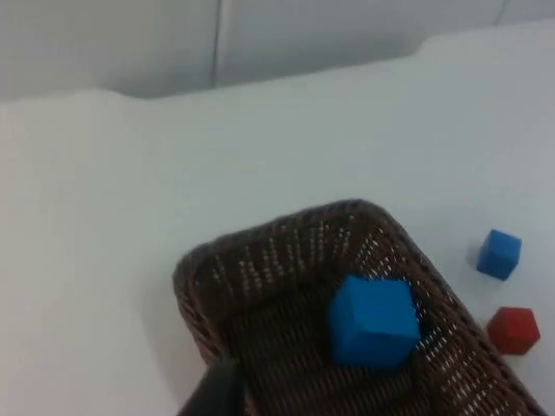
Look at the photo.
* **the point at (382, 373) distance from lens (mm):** 497
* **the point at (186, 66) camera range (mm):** 706
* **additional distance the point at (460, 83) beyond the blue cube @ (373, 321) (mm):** 322
